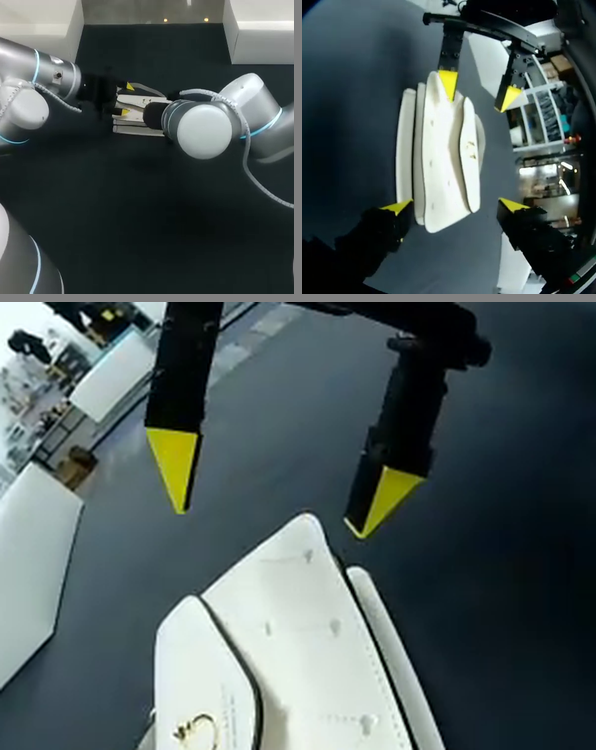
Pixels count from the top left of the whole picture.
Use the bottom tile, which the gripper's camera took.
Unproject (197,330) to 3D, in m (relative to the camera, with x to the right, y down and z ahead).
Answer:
(-0.033, -0.075, 0.142)

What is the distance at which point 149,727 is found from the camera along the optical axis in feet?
0.861

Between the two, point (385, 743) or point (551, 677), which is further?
point (551, 677)

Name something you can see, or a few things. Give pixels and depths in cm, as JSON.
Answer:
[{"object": "small gold clasp", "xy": [197, 747], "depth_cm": 16.8}, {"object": "handbag", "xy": [285, 747], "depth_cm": 14.8}]

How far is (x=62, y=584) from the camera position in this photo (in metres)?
0.563

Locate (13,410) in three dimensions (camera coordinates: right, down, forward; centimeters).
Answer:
(-375.4, -184.5, 469.0)

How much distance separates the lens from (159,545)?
44.4 centimetres

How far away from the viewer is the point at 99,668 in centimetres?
36.2

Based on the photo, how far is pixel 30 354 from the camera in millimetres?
4251

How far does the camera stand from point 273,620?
0.651 ft

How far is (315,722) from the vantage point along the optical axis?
149 mm

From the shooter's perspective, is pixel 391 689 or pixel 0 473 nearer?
pixel 391 689

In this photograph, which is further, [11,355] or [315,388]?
[11,355]

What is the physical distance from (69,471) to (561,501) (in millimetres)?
5724

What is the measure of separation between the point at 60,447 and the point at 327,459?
19.123 feet

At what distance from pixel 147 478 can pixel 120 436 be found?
0.582 metres

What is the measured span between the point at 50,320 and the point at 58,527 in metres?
5.292

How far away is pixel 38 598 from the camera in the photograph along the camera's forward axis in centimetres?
49.6
